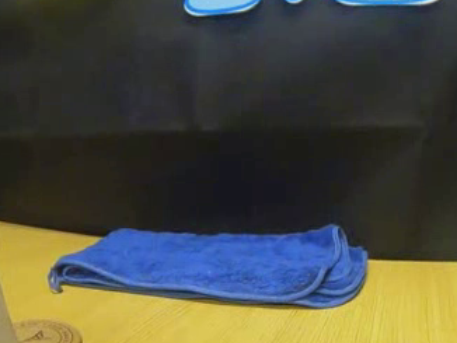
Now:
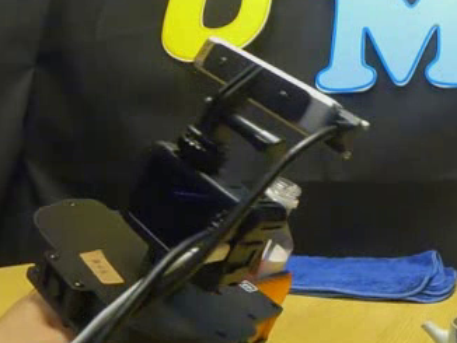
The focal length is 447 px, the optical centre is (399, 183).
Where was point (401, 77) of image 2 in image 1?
out of view
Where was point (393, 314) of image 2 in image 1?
[277, 326]
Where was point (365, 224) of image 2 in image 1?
[243, 191]
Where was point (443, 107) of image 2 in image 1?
[350, 31]
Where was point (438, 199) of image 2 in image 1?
[339, 156]
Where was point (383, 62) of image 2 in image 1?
out of view
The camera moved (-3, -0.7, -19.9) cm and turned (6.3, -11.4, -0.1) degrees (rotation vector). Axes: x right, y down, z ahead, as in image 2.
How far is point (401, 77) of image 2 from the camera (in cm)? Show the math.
Match in image 1: out of view, so can't triangulate
Depth by eye ≈ 77.2 cm
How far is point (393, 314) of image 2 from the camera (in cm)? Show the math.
Match in image 1: (277, 326)
Lens distortion: too large to triangulate
Depth by eye ≈ 54.9 cm
